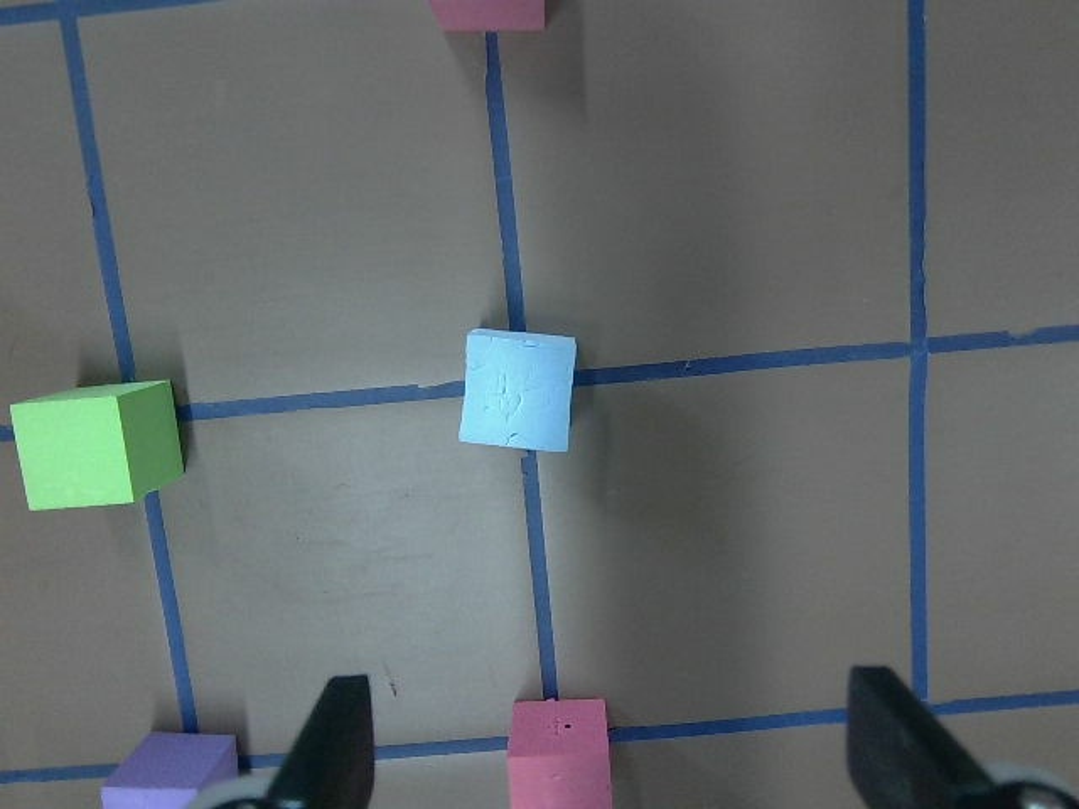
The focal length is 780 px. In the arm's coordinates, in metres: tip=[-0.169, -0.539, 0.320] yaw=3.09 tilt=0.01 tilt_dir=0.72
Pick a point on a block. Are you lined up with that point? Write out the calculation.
Block: at (98, 445)
Where the gripper would land: (572, 437)
Offset right in the image ≈ -0.256 m
Offset up in the image ≈ 0.012 m
Image right, in the arm's axes = (cos(yaw), sin(yaw)) = (cos(3.09), sin(3.09)) = (-0.999, 0.052)
Image up, in the arm's axes = (-sin(yaw), cos(yaw)) = (-0.052, -0.999)
Move = offset right * image right + offset up * image up = -0.256 * (-0.999, 0.052) + 0.012 * (-0.052, -0.999) = (0.255, -0.025) m
Goal = tip + move = (-0.169, -0.539) + (0.255, -0.025) = (0.086, -0.564) m
Length of the move = sqrt(0.255^2 + (-0.025)^2) = 0.256 m
Lined up (within 0.02 m)? 0.256 >= 0.02, so no
